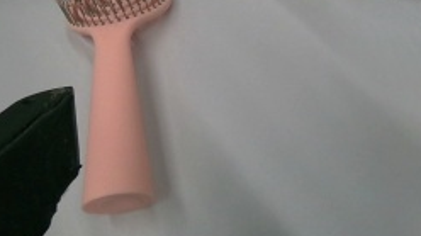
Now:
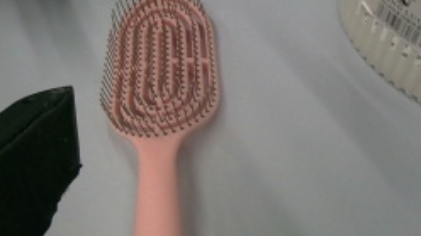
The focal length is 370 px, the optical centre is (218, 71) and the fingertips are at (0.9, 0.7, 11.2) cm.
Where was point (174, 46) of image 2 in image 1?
out of view
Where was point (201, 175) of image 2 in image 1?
[156, 62]
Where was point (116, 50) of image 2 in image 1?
out of view
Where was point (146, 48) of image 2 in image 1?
out of view
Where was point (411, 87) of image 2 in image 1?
out of view
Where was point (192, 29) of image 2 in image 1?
out of view
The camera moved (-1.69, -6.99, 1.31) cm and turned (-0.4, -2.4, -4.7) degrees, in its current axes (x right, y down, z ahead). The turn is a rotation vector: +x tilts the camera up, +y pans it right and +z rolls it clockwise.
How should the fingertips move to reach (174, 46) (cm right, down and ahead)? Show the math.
Same point in image 1: out of view, so can't triangulate
Depth by eye ≈ 25.1 cm
Right of the camera = (x − centre x) × depth ÷ focal length = (174 − 218) × 25.1 ÷ 370 = -3.0 cm
Down from the camera = (y − centre y) × depth ÷ focal length = (46 − 71) × 25.1 ÷ 370 = -1.7 cm
Offset = (right, down, depth) − fingertips = (-3.0, -1.7, 25.1) − (0.9, 0.7, 11.2) = (-3.9, -2.4, 13.9) cm
If I closed now, would that point be between the fingertips? no
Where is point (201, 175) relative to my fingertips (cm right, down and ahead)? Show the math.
Same point in image 1: (156, 62)
Lens distortion: small
With the camera's turn undone = (156, 62) rotated by (0.4, 2.4, 4.7) degrees = (173, 55)
Parallax in y = 55 − 175 = -120 px
Pixels from centre = 55 − 71 = -16 px
Depth = (focal length × move down − pixels from centre × move ahead) ÷ parallax = (370 × (-6.99) − (-16) × 1.31) ÷ (-120) = (-2586.3 − (-20.96)) ÷ (-120) = -2565.34 ÷ (-120) = 21.4 cm
Right of the camera = (x − centre x) × depth ÷ focal length = (201 − 218) × 21.4 ÷ 370 = -1.0 cm
Down from the camera = (y − centre y) × depth ÷ focal length = (175 − 71) × 21.4 ÷ 370 = 6.0 cm
Offset = (right, down, depth) − fingertips = (-1.0, 6.0, 21.4) − (0.9, 0.7, 11.2) = (-1.9, 5.3, 10.2) cm
If I closed now, would that point be between the fingertips? no
